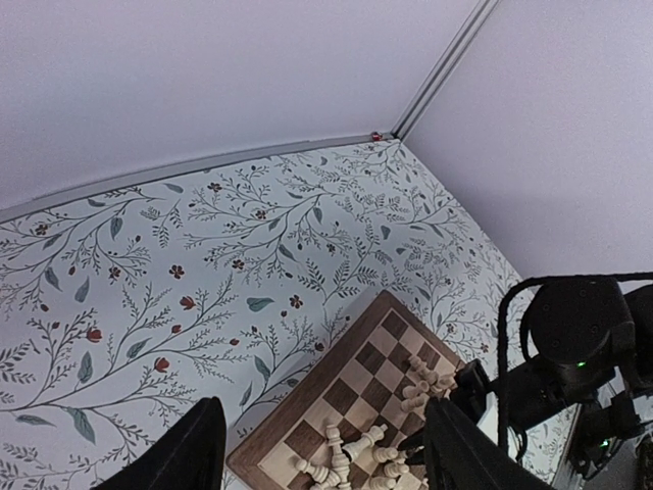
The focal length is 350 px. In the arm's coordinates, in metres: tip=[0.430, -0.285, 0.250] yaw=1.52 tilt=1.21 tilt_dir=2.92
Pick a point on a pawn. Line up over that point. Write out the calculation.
Pawn: at (382, 454)
Going straight down, the gripper lands at: (212, 460)
Gap right in the image ≈ 0.156 m
Gap up in the image ≈ 0.015 m
Image right, in the arm's axes = (cos(yaw), sin(yaw)) = (cos(1.52), sin(1.52)) = (0.051, 0.999)
Image up, in the arm's axes = (-sin(yaw), cos(yaw)) = (-0.999, 0.051)
Move = gap right × image right + gap up × image up = 0.156 × (0.051, 0.999) + 0.015 × (-0.999, 0.051) = (-0.007, 0.157) m
New position = tip + move = (0.430, -0.285) + (-0.007, 0.157) = (0.423, -0.128) m
Length of the move = √((-0.007)² + 0.157²) = 0.157 m
Lined up to begin with (within 0.02 m)? 0.157 ≥ 0.02, so no
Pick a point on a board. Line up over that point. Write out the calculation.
Board: at (350, 390)
Going straight down, the gripper lands at: (212, 460)
Gap right in the image ≈ 0.127 m
Gap up in the image ≈ 0.084 m
Image right, in the arm's axes = (cos(yaw), sin(yaw)) = (cos(1.52), sin(1.52)) = (0.051, 0.999)
Image up, in the arm's axes = (-sin(yaw), cos(yaw)) = (-0.999, 0.051)
Move = gap right × image right + gap up × image up = 0.127 × (0.051, 0.999) + 0.084 × (-0.999, 0.051) = (-0.077, 0.131) m
New position = tip + move = (0.430, -0.285) + (-0.077, 0.131) = (0.353, -0.154) m
Length of the move = √((-0.077)² + 0.131²) = 0.152 m
Lined up to begin with (within 0.02 m)? 0.152 ≥ 0.02, so no
